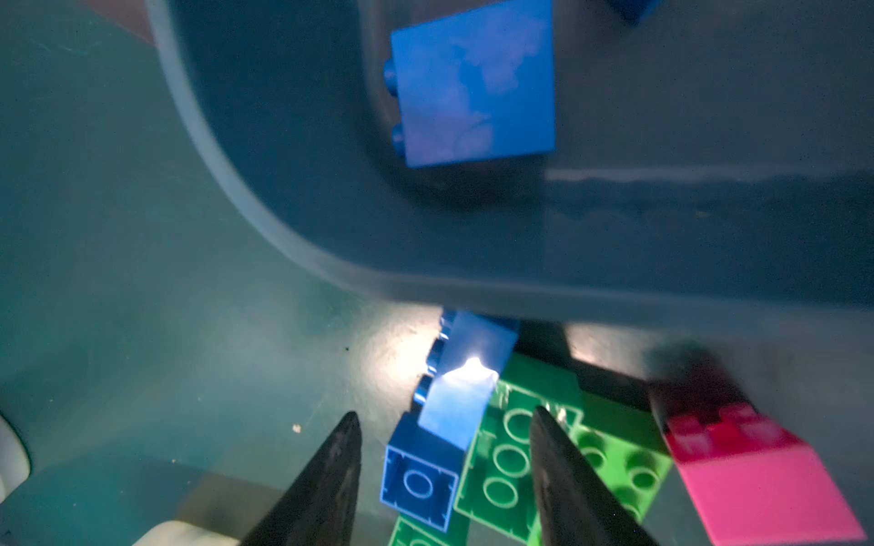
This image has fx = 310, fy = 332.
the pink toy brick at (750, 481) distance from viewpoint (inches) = 3.3
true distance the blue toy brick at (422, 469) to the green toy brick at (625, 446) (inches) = 3.0
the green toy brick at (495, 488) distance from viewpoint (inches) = 4.7
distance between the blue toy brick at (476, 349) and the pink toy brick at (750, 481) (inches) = 3.1
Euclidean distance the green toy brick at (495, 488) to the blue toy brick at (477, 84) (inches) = 5.2
